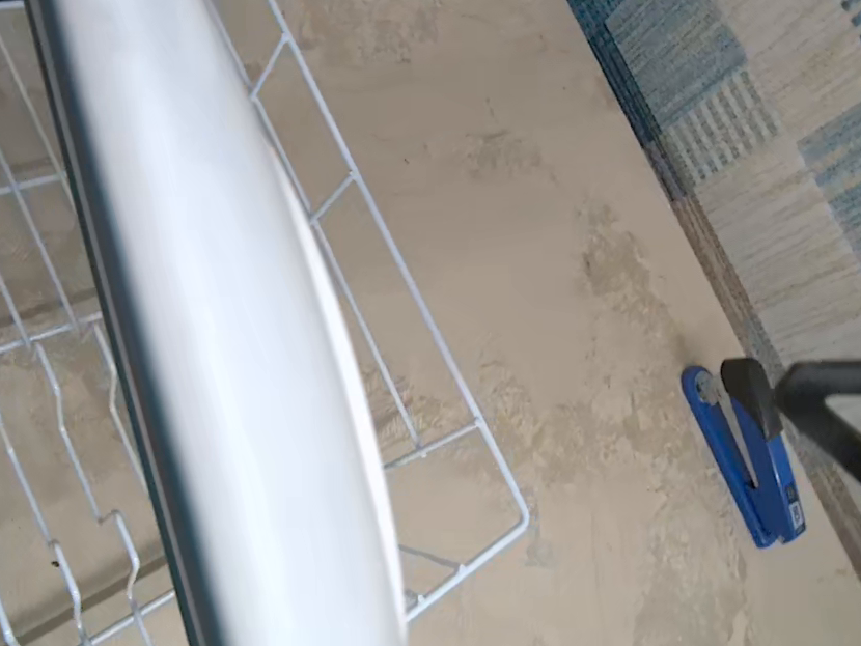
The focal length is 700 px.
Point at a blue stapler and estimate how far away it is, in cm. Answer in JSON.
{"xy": [757, 477], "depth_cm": 58.8}
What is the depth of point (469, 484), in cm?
49.0
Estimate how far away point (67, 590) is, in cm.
36.3
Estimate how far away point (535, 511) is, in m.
0.509
